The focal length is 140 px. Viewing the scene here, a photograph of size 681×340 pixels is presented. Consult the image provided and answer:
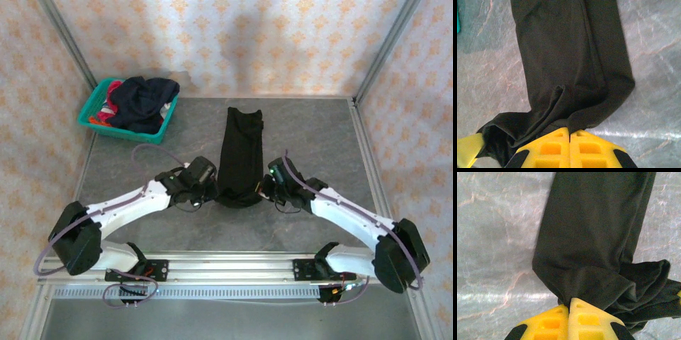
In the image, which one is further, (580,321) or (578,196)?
(578,196)

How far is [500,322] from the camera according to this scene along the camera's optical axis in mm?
167

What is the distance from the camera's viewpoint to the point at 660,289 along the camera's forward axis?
0.157 m

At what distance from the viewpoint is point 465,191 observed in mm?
130

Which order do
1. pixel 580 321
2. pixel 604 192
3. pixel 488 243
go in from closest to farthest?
pixel 580 321 < pixel 488 243 < pixel 604 192

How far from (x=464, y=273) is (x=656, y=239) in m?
0.326

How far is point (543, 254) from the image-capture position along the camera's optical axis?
0.174m

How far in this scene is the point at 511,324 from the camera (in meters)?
0.173

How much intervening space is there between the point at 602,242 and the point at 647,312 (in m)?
0.108

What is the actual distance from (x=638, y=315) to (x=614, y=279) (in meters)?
0.052

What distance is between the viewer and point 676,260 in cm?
33.3

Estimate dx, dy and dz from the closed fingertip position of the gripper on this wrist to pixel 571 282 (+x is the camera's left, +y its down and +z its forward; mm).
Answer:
(-3, -8, 48)

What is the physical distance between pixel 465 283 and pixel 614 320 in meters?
0.151

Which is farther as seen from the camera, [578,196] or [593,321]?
[578,196]

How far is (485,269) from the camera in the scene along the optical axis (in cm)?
15.0

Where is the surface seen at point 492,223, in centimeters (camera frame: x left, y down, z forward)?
(7.9, -3.5, 14.5)

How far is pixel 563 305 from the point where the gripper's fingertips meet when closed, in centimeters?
1.1

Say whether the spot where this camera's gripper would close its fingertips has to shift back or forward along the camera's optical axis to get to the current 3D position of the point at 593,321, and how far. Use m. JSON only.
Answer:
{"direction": "back", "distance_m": 0.022}

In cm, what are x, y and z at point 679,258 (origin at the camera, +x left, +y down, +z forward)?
(-27.9, 0.5, 33.9)

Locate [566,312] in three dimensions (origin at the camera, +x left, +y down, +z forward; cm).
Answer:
(0.0, 3.1, 7.5)

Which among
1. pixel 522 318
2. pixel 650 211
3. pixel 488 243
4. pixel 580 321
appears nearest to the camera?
pixel 580 321

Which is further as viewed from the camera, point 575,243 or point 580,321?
point 575,243

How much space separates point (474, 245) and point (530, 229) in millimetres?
60

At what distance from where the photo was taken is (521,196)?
0.503 feet

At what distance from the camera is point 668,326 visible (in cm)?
37.8

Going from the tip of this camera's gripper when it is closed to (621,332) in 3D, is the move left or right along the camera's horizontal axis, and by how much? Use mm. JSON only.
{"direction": "right", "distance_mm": 21}

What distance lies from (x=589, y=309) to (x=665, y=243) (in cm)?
30.9
